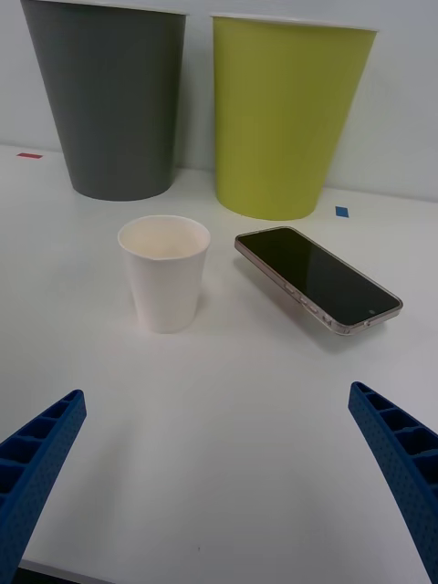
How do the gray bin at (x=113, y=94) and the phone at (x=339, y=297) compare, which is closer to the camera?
Going with the phone.
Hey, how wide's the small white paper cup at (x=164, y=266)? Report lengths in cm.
It's about 6.0cm across.
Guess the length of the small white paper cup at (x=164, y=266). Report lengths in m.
0.097m.
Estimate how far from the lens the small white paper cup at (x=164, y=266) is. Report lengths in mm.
257mm, roughly.
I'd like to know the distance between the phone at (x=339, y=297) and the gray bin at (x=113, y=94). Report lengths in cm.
My estimate is 36.1cm.
